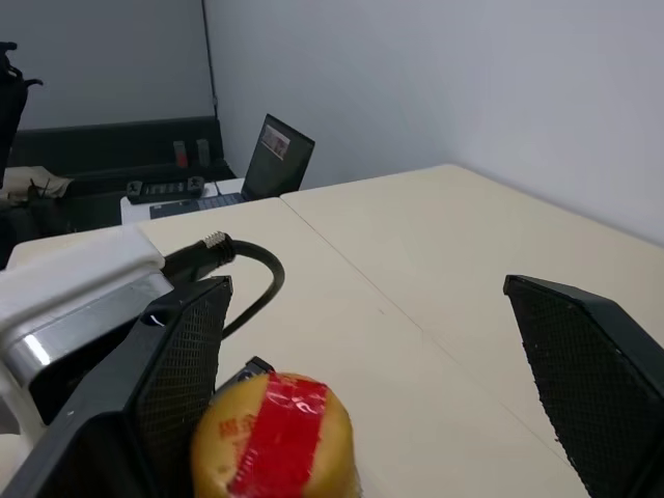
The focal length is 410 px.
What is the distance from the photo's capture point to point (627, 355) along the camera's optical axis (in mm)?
63

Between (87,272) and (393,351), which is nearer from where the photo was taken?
(87,272)

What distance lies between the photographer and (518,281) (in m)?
0.098

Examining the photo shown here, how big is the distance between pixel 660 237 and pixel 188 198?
975 mm

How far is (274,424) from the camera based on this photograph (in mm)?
72

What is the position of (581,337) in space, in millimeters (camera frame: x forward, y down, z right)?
(73, 16, 46)

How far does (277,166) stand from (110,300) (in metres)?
0.877

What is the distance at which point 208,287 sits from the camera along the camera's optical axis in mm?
91

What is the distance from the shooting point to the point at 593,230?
595 mm

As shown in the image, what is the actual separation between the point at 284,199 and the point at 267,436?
2.164ft

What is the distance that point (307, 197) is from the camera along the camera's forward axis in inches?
28.28

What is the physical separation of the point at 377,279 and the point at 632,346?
0.418 m

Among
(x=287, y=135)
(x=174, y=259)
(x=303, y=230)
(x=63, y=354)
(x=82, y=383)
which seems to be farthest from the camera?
(x=287, y=135)

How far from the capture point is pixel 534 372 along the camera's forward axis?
0.300ft

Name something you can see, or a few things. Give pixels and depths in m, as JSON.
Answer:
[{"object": "laptop", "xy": [278, 156], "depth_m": 0.959}, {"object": "cap", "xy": [272, 433], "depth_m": 0.070}]

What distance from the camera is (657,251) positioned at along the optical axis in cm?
54.0

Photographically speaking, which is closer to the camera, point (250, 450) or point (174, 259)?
point (250, 450)

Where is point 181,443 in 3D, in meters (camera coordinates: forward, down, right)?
(0.071, 0.034, -0.026)
